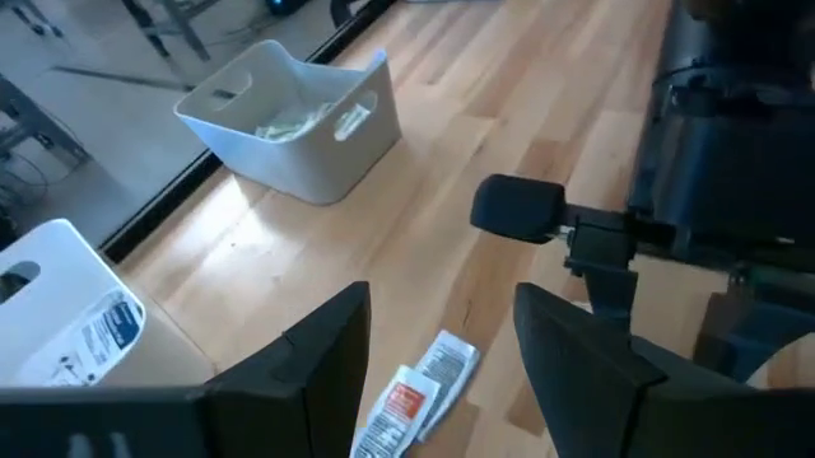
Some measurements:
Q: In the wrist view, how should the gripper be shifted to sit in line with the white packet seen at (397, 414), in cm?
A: left: 1.8 cm, down: 12.7 cm
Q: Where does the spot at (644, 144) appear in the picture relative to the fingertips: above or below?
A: above
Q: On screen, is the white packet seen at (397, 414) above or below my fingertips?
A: below
